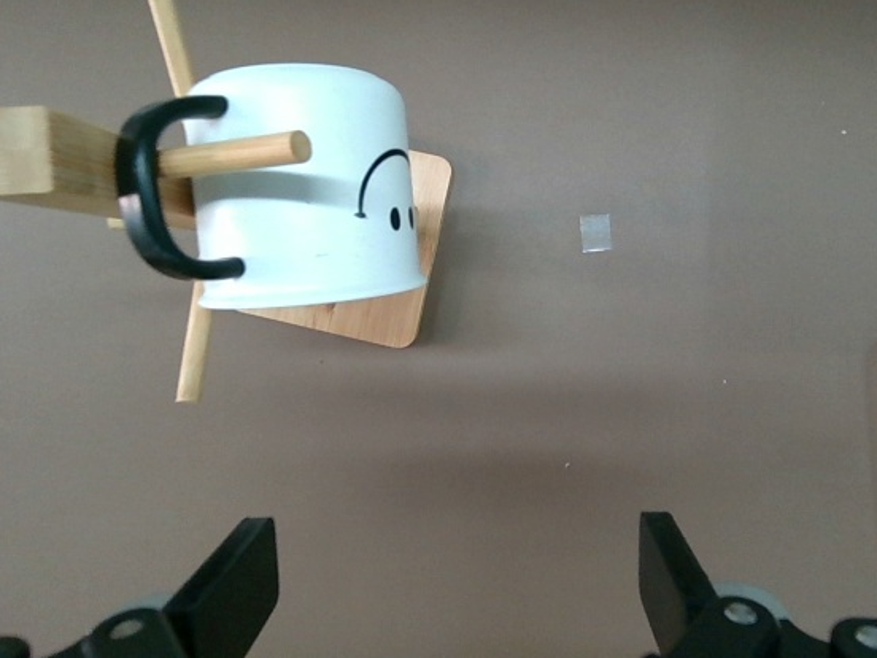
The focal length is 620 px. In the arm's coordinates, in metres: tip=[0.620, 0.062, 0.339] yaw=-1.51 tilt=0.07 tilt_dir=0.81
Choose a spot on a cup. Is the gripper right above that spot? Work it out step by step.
Cup: pixel (305, 186)
Spot straight below the gripper: (509, 356)
Offset right in the picture ≈ -0.062 m
Offset up in the picture ≈ 0.101 m
Picture right, in the arm's axes = (cos(yaw), sin(yaw)) = (cos(-1.51), sin(-1.51)) = (0.061, -0.998)
Picture up, in the arm's axes = (-sin(yaw), cos(yaw)) = (0.998, 0.061)
Move = offset right × picture right + offset up × picture up = -0.062 × (0.061, -0.998) + 0.101 × (0.998, 0.061) = (0.097, 0.068) m
Target = tip + move = (0.620, 0.062) + (0.097, 0.068) = (0.717, 0.130) m
Distance to move = √(0.097² + 0.068²) = 0.118 m
Lined up (within 0.02 m)? 0.118 ≥ 0.02, so no
